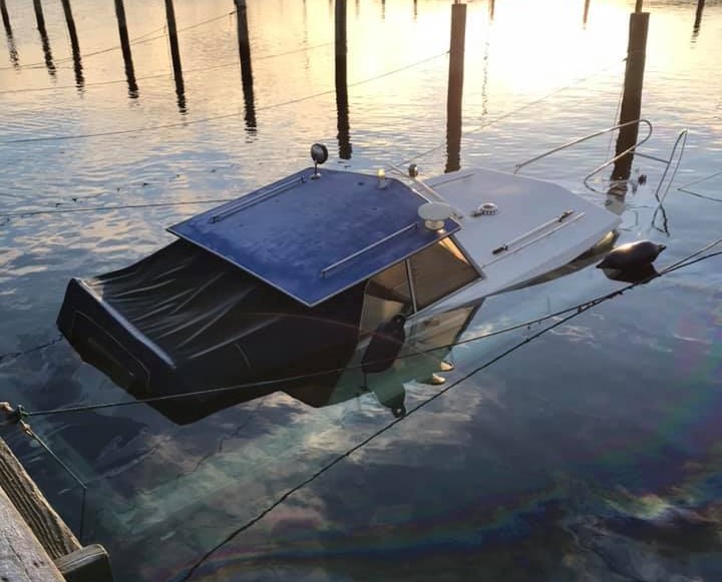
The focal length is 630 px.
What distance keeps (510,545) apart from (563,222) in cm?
612

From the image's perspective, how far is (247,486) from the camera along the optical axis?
258 inches

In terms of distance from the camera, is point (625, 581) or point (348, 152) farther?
point (348, 152)

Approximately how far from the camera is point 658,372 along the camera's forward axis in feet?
27.9

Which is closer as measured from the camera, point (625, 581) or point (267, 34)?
point (625, 581)

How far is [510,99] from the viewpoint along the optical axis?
2738cm

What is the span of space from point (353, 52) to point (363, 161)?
24.1 meters

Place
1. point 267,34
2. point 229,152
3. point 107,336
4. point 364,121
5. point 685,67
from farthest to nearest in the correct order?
point 267,34 → point 685,67 → point 364,121 → point 229,152 → point 107,336

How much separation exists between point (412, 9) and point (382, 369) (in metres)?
66.2

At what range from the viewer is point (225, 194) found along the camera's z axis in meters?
16.4

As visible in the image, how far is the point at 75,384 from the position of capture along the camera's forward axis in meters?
7.98

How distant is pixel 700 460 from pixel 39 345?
8.71 metres

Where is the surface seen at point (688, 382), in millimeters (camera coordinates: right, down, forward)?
(4261, 1188, 8227)

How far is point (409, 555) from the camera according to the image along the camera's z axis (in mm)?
5848

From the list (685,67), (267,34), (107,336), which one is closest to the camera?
(107,336)

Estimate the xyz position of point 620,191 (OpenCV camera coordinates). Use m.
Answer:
(6.22, -2.38, 15.16)

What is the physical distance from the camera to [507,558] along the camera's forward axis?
5824 millimetres

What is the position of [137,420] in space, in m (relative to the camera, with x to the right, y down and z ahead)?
(-2.60, 1.51, 7.38)

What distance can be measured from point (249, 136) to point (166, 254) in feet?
47.5

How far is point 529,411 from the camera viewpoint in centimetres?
774

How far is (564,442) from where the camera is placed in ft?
23.7

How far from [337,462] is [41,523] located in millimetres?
4058

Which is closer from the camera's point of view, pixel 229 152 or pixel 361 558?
pixel 361 558
